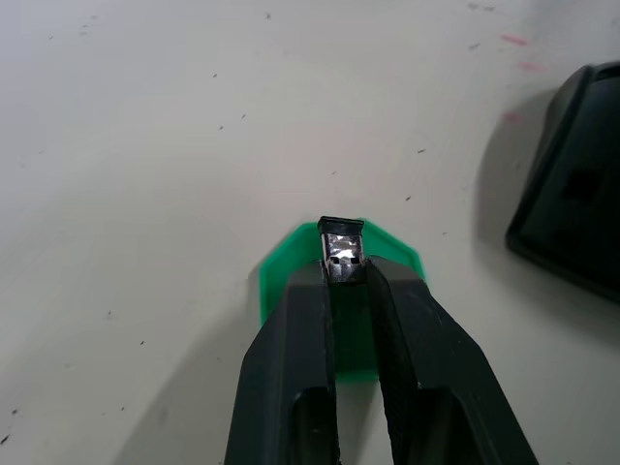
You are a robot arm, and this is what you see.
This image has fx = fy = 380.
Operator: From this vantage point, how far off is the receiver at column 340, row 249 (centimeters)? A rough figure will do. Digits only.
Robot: 10
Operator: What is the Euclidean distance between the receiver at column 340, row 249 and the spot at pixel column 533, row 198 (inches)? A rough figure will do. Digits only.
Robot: 2
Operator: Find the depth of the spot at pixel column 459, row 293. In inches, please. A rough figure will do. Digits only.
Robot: 4
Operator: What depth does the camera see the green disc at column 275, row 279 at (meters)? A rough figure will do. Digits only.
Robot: 0.11
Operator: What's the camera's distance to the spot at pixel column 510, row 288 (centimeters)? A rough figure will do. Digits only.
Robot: 11
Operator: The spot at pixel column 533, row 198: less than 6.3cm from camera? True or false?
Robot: false
